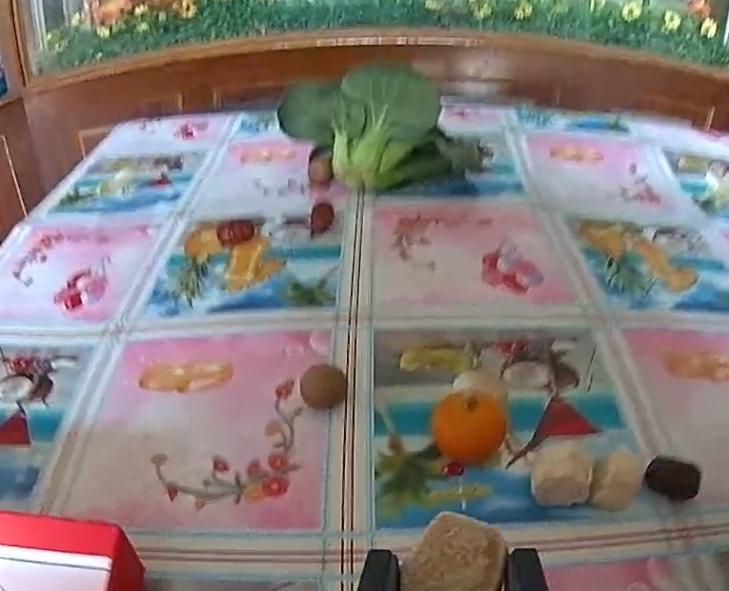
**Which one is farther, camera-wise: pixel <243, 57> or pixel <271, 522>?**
pixel <243, 57>

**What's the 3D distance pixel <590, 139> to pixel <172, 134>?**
43.8cm

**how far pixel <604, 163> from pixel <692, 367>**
29.2cm

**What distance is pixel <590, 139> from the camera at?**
55.9cm

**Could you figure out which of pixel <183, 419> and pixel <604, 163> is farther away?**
pixel <604, 163>

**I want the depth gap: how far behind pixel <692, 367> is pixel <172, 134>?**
31.6cm

